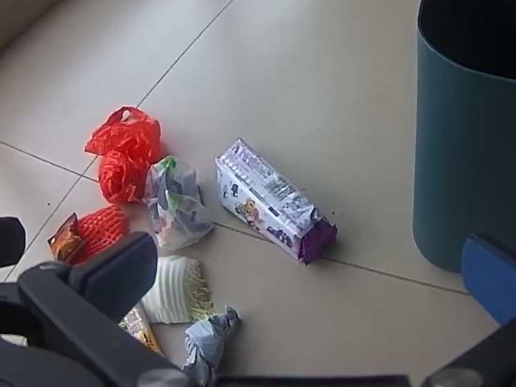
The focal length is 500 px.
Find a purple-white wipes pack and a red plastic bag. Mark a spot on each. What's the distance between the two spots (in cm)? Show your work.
Purple-white wipes pack: at (274, 202), depth ≈ 56.0 cm
Red plastic bag: at (123, 158), depth ≈ 62.0 cm
Difference in the image plane ≈ 21.0 cm
Depth difference = 62.0 − 56.0 = 6.0 cm
Total distance = √(difference in the image plane² + depth difference²) = √(21.0² + 6.0²) = 21.8 cm
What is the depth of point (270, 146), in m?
0.686
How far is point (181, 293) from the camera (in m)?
0.513
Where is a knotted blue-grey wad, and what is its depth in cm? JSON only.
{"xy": [210, 339], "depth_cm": 45.7}
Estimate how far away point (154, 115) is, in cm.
75.2
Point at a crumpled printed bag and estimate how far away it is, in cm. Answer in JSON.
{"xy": [178, 205], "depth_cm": 57.3}
